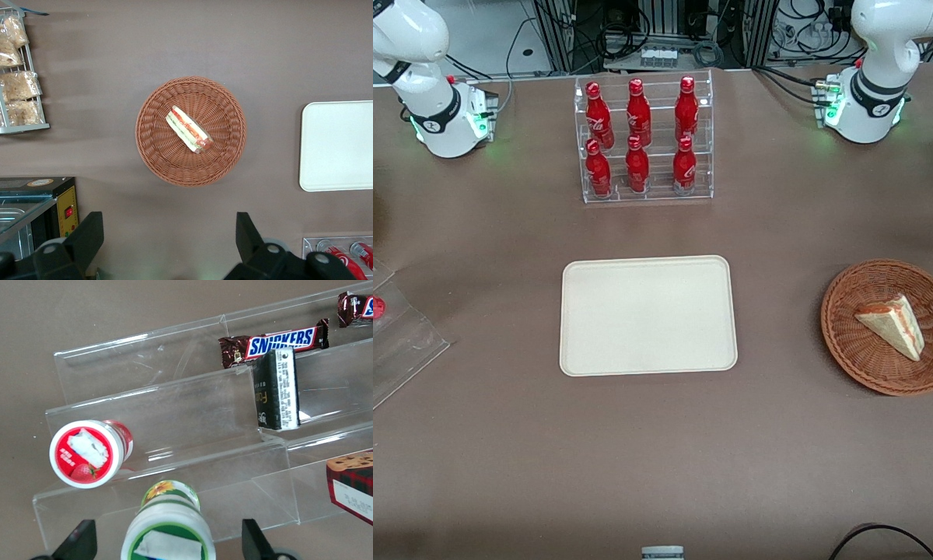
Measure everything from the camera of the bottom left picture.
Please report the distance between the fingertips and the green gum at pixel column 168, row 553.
0.020 m
